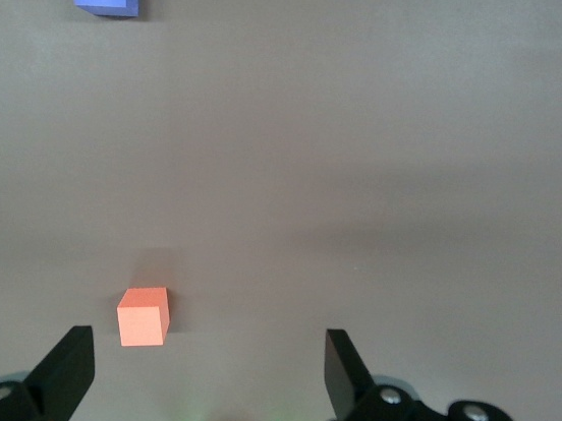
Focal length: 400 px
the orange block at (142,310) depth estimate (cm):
56
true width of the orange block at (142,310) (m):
0.07
